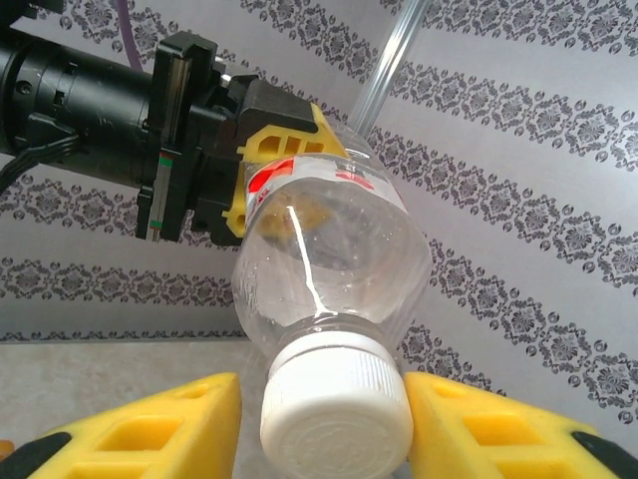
Q: how far away is the white cap at <334, 404> from the camera in this shot
(Unit: centimetres)
A: Around 7.3 centimeters.
Q: camera to the spot at <416, 386> longer than camera to the spot at <378, 116>? Return a boolean.
A: False
Q: In this picture, how far from the camera is the spot at <91, 36> (centimetres)?
A: Around 49.4 centimeters.
Q: Quick one: depth of the spot at <348, 378> (centimetres)?
A: Around 7.5 centimeters.
Q: I need to know if the spot at <274, 253> is closer than 6 centimeters to the camera. Return a boolean.
A: False
Q: 150 centimeters — is the spot at <209, 322> closer than that to the camera? Return a boolean.
A: True
Q: how far away is the spot at <237, 412> from the camera in this shot
(Unit: centimetres)
A: Around 9.0 centimeters.
